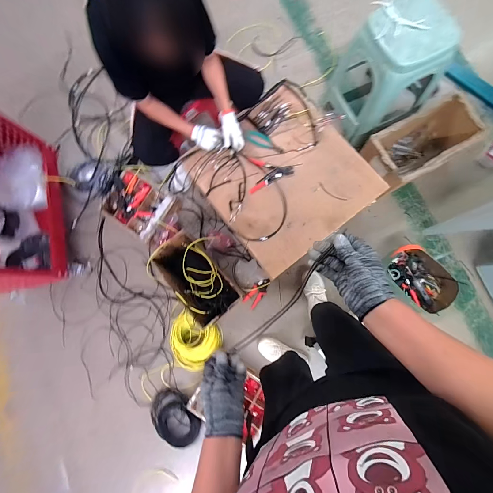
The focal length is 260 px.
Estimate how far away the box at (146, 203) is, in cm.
133.1
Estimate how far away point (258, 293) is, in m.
1.280
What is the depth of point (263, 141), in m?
1.112
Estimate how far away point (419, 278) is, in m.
1.177
